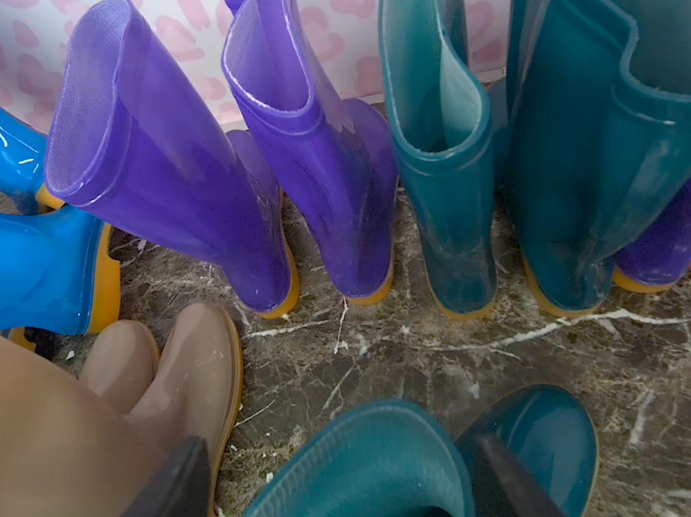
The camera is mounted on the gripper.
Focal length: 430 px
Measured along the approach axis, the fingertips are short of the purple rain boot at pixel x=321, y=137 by 5.6 in.
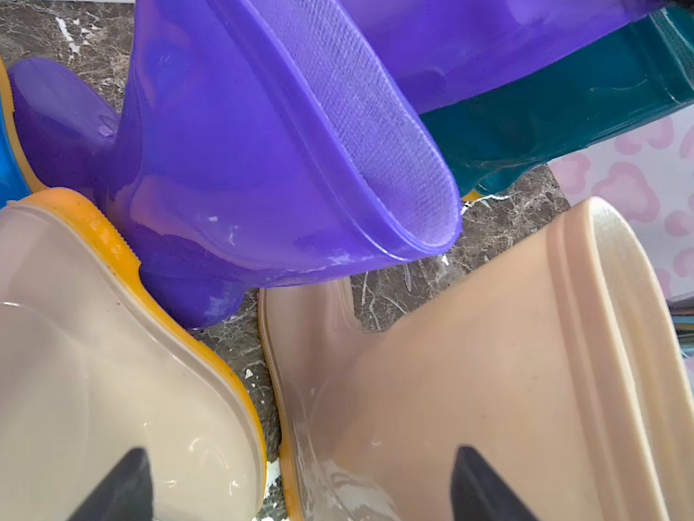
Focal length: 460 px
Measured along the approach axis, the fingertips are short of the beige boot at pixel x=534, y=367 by 2.9 in.
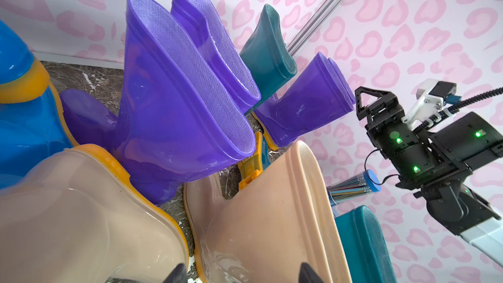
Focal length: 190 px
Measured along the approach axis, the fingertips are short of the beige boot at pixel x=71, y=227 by 2.4 in.
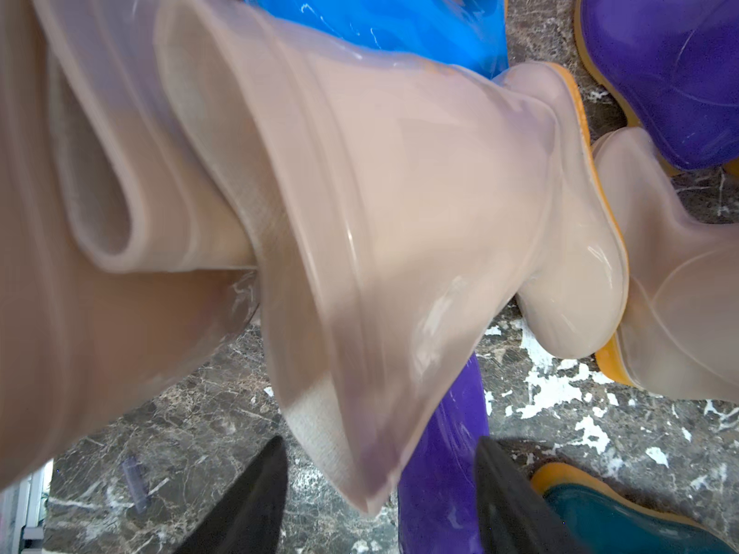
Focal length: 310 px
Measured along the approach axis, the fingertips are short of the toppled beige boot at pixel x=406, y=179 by 1.2 in.
